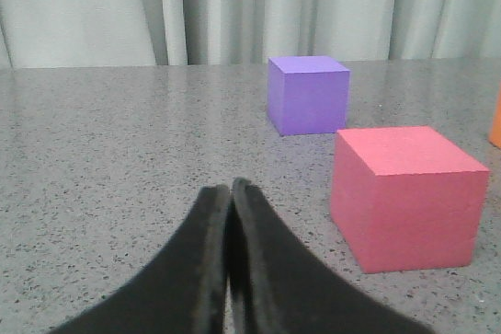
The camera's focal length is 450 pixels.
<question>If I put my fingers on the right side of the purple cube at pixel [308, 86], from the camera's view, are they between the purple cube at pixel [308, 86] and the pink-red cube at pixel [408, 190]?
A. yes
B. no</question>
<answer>A. yes</answer>
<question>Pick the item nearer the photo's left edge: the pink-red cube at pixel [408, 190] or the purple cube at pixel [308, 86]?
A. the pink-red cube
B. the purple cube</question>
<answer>B. the purple cube</answer>
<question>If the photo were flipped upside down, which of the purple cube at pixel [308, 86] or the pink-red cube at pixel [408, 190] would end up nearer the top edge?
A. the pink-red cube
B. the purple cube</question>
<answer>A. the pink-red cube</answer>
